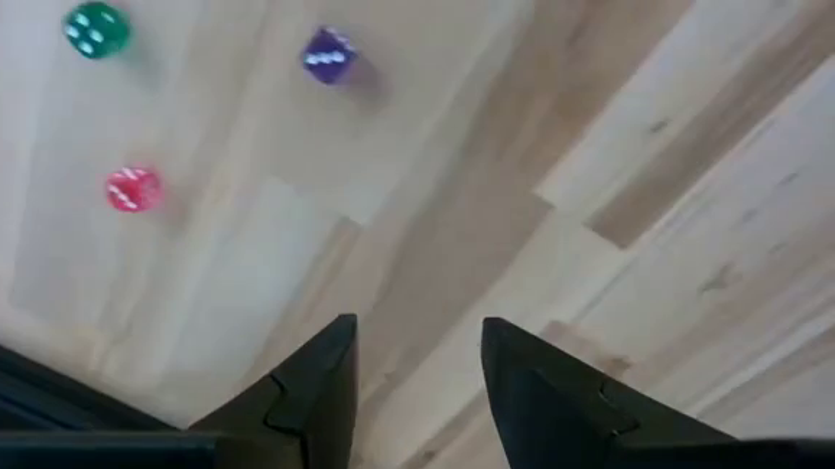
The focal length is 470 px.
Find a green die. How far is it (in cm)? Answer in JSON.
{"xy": [98, 31], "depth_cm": 15.3}
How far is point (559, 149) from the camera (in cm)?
16.5
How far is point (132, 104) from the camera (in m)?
0.18
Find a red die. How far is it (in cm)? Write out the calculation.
Location: (133, 182)
Edge pixels: (134, 168), (134, 211)
Size in the image = 211 - 168 = 43 px
Physical size: about 1.8 cm
Depth = focal length * physical size / size in the image = 470 * 1.8 / 43 = 19.7 cm
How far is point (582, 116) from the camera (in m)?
0.16
